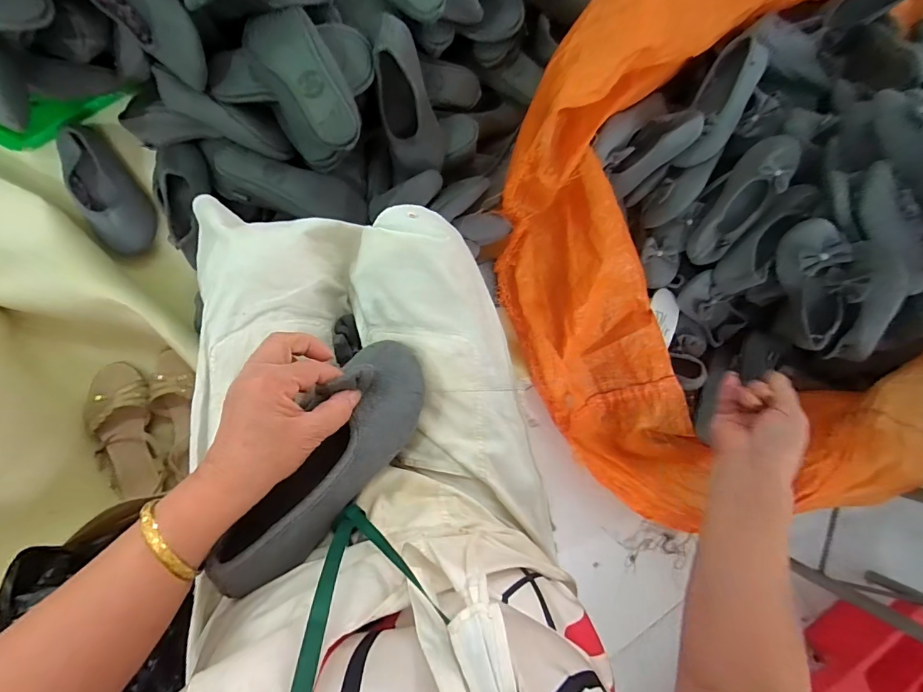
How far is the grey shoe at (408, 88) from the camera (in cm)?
68.4
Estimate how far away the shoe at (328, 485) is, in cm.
35.4
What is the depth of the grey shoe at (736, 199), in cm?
78.0
